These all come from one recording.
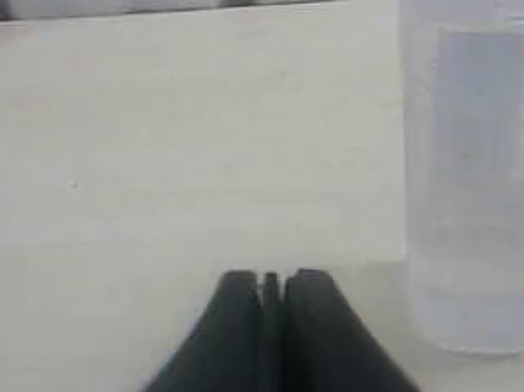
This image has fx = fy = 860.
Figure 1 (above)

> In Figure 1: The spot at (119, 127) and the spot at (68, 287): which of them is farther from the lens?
Looks like the spot at (119, 127).
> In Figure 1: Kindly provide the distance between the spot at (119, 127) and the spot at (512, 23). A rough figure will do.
318mm
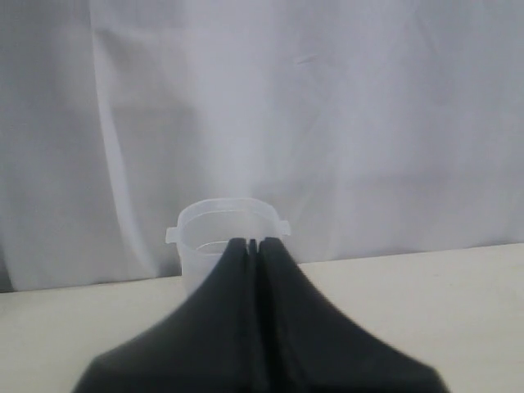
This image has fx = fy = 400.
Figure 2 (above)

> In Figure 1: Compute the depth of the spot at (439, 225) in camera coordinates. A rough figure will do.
The camera is 332mm from the spot at (439, 225).
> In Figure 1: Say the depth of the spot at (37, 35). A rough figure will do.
657mm from the camera.
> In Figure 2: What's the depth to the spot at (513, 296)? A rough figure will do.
The spot at (513, 296) sits about 475mm away.
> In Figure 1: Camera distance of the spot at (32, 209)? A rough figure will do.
I'd estimate 475mm.
